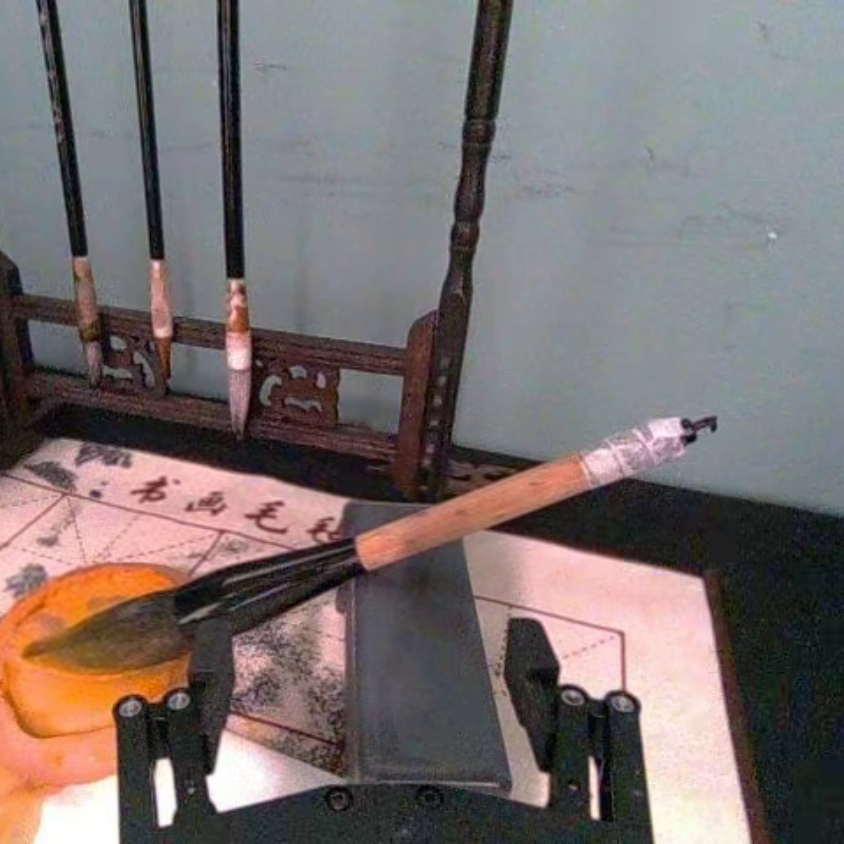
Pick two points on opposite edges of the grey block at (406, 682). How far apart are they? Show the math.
Physical size ~ 4.3 cm
Edge pixels: (349, 694), (485, 666)
Size in the image = sqrt((485 - 349)**2 + (694 - 666)**2) = 139 px
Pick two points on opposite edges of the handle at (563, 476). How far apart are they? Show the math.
Physical size ~ 11.6 cm
Edge pixels: (359, 553), (697, 427)
Size in the image = sqrt((697 - 359)**2 + (553 - 427)**2) = 361 px
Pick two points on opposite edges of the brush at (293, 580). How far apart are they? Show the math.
Physical size ~ 24.0 cm
Edge pixels: (49, 664), (686, 446)
Size in the image = sqrt((686 - 49)**2 + (664 - 446)**2) = 673 px
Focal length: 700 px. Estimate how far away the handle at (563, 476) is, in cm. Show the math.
Depth = focal length * physical size / size in the image = 700 * 11.6 / 361 = 22.5 cm
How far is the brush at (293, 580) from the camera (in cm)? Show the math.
Depth = focal length * physical size / size in the image = 700 * 24.0 / 673 = 25.0 cm
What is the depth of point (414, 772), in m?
0.181
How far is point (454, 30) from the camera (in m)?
0.355
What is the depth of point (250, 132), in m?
0.415
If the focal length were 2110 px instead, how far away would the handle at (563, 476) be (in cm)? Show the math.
Depth = focal length * physical size / size in the image = 2110 * 11.6 / 361 = 67.8 cm
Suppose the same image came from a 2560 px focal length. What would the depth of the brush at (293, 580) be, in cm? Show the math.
Depth = focal length * physical size / size in the image = 2560 * 24.0 / 673 = 91.3 cm
